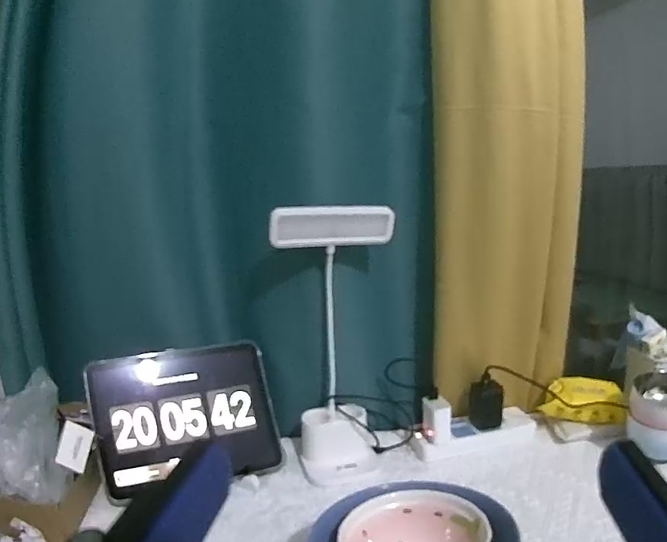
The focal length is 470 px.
From the camera, how far is the tablet clock, in centimeters? A rough figure will do. Don't guess: give "null" if it isn't shown. Its depth is about 55 cm.
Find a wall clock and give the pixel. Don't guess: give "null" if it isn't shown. null
From where this photo was taken, how far away is the pink bowl, in centimeters? A rough figure will do. Don't guess: give "null" if it isn't shown. 35 cm, roughly.
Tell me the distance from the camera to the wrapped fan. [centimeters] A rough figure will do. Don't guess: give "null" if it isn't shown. null
